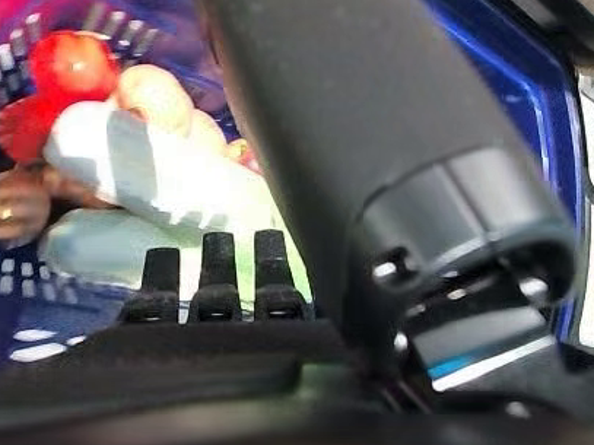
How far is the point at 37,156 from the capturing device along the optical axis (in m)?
0.33

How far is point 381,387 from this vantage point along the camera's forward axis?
0.06 metres

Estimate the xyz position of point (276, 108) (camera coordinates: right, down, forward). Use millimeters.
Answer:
(-3, -17, 65)

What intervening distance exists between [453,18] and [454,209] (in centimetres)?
29.2

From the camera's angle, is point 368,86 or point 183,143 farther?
point 183,143

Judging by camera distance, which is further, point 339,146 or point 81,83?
point 81,83

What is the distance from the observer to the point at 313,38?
63mm

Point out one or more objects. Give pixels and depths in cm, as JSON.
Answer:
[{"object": "red vegetable", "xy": [70, 66], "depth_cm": 30.5}]

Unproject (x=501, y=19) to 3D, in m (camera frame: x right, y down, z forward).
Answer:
(0.135, -0.135, 0.296)

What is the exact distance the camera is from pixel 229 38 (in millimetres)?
73

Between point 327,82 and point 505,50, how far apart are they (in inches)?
12.40

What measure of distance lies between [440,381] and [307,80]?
43mm

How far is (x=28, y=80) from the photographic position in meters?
0.31

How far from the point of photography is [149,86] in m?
0.34

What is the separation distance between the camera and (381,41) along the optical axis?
0.202 feet

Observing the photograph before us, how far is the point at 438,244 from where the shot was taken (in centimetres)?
5.3

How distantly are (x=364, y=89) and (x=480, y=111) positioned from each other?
1.5cm
